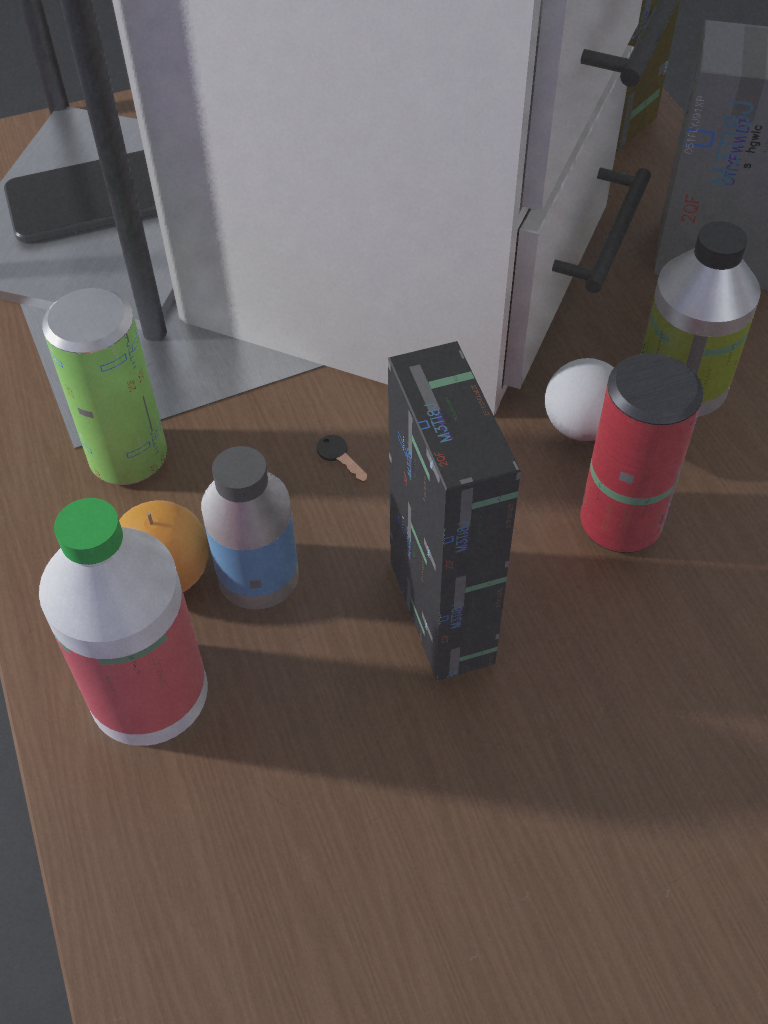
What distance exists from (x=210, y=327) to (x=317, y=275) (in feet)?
0.406

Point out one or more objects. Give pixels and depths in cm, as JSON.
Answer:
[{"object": "can", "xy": [639, 450], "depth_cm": 66.6}, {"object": "bottle", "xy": [250, 530], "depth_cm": 66.7}]

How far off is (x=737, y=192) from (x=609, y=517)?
272 millimetres

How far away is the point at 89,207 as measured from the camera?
0.926m

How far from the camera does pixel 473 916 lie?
2.031ft

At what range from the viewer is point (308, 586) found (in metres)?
0.740

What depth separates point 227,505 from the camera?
66.2cm

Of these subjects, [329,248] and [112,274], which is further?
[112,274]

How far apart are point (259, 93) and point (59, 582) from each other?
30.7 centimetres

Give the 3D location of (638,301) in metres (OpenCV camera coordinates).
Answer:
(0.191, -0.158, 0.885)

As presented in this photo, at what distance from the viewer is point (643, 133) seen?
3.294 feet

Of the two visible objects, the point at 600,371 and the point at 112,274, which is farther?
the point at 112,274

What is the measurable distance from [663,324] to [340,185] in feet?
0.749

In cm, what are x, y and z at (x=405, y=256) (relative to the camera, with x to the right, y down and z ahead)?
(1.3, -15.9, 73.4)

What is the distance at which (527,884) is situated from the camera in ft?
2.062

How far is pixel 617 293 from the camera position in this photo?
891 millimetres

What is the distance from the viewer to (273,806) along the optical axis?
656 millimetres

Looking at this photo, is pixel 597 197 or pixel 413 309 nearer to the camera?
pixel 413 309
